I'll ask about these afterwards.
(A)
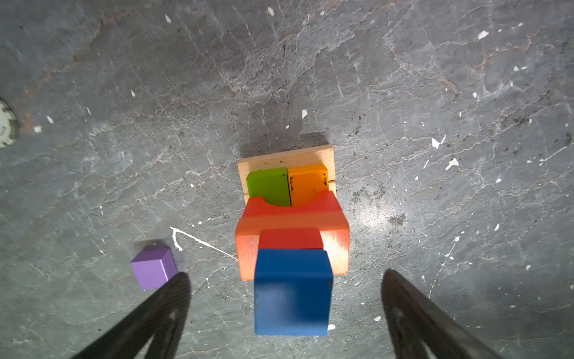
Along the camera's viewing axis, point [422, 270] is 202 millimetres out.
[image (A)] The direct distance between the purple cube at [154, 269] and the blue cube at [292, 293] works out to 166 millimetres.
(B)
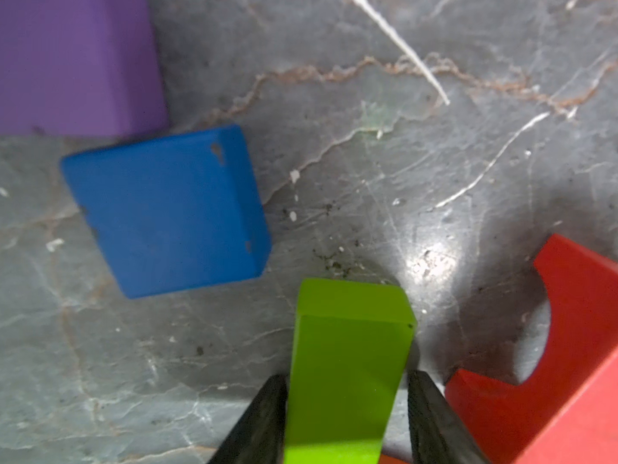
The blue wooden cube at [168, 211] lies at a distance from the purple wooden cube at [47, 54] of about 28 millimetres.
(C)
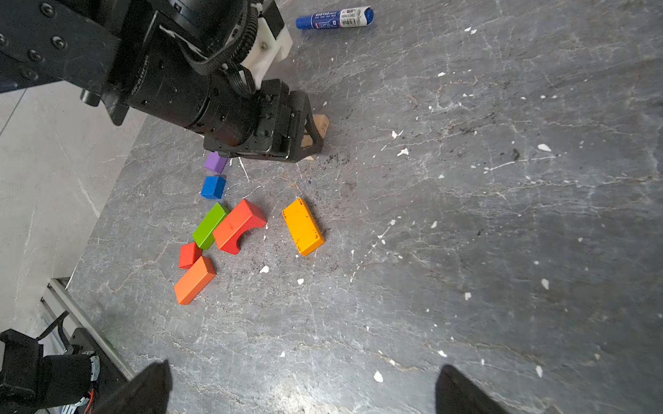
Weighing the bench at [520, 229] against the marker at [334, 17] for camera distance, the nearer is the bench.
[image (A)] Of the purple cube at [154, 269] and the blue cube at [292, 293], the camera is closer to the blue cube.
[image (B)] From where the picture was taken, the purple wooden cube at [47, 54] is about 51 millimetres away.
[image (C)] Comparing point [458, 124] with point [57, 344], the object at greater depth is point [57, 344].
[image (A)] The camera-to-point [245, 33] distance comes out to 144 millimetres.
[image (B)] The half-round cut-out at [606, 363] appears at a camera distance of 52 millimetres.
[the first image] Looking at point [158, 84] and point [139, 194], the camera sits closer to point [158, 84].
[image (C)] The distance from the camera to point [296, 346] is 268 millimetres.
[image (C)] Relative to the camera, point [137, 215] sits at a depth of 474 millimetres.
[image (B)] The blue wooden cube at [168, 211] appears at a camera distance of 60 millimetres.
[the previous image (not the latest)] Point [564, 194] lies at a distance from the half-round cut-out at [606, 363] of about 39 millimetres.
